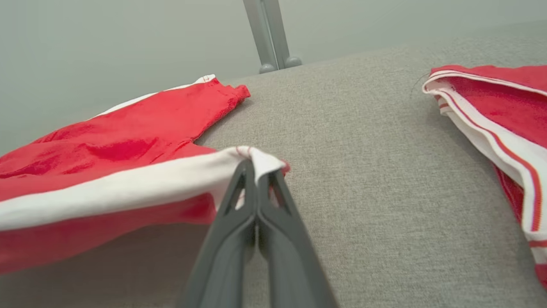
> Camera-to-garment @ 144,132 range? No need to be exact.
11 inches
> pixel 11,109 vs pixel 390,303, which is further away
Pixel 11,109
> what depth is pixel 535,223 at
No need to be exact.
6 inches
